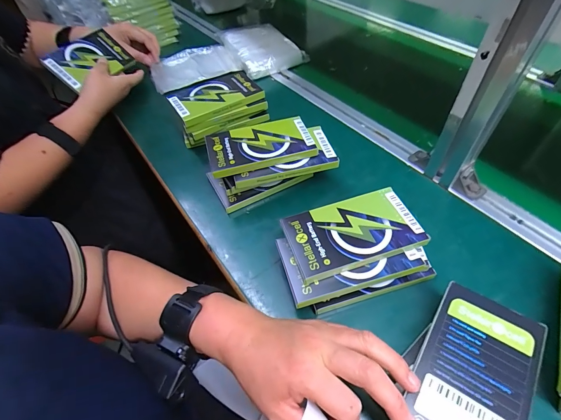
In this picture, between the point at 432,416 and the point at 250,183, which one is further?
the point at 250,183

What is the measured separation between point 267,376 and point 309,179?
26.7 centimetres

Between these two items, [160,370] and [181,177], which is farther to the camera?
[181,177]

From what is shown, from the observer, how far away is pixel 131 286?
33.0 centimetres

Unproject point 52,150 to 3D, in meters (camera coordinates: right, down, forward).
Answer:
(-0.352, -0.093, 0.469)

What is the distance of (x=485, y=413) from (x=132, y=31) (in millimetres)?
741

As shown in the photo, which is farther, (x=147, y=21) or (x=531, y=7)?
(x=147, y=21)

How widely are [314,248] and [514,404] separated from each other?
193 millimetres

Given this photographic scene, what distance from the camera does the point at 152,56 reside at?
61.2 centimetres

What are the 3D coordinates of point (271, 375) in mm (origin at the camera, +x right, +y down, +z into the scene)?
(-7, 126, 231)

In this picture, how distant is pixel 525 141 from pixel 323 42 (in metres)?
0.746

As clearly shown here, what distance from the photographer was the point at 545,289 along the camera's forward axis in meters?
0.304

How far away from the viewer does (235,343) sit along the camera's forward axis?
0.260 meters

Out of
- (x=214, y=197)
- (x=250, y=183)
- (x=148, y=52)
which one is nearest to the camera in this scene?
(x=250, y=183)

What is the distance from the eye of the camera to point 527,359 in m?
0.242

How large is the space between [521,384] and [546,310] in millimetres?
100

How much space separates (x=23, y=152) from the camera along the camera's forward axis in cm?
45.2

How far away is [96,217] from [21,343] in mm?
471

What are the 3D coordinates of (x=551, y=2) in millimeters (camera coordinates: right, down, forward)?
(213, -163, 238)

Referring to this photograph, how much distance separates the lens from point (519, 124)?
538mm

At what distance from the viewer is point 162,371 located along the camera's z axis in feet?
0.910

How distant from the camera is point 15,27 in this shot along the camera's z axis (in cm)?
60.3

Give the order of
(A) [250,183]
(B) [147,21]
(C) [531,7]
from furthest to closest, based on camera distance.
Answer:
(B) [147,21]
(A) [250,183]
(C) [531,7]
